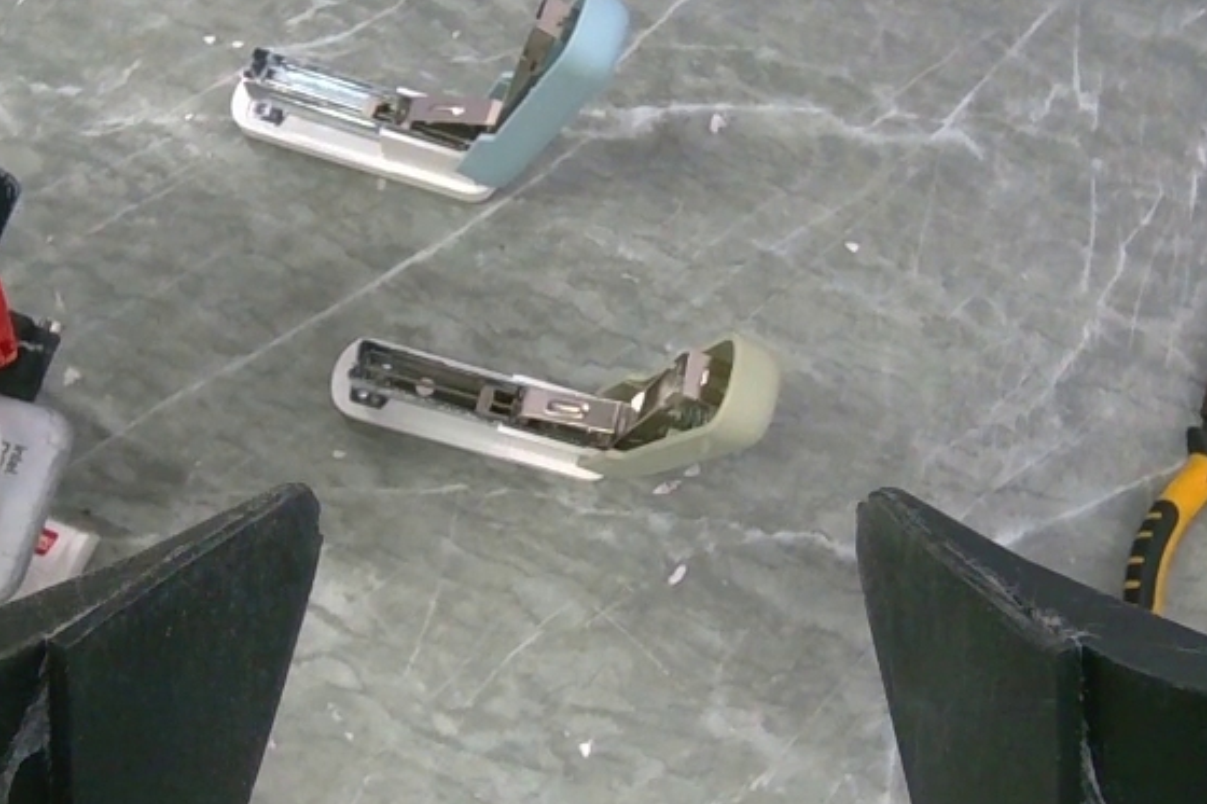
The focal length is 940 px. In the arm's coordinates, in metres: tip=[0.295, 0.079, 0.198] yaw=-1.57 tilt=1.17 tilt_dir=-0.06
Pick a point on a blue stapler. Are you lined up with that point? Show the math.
Blue stapler: pixel (449, 145)
Spot straight below the gripper: (542, 601)
Error right in the picture ≈ -0.039 m
Error up in the picture ≈ 0.161 m
Picture right, in the arm's axes = (cos(yaw), sin(yaw)) = (cos(-1.57), sin(-1.57)) = (0.001, -1.000)
Picture up, in the arm's axes = (-sin(yaw), cos(yaw)) = (1.000, 0.001)
Move = error right × picture right + error up × picture up = -0.039 × (0.001, -1.000) + 0.161 × (1.000, 0.001) = (0.161, 0.039) m
Goal = tip + move = (0.295, 0.079) + (0.161, 0.039) = (0.456, 0.118) m
Length of the move = √(0.161² + 0.039²) = 0.166 m
Lined up (within 0.02 m)? 0.166 ≥ 0.02, so no
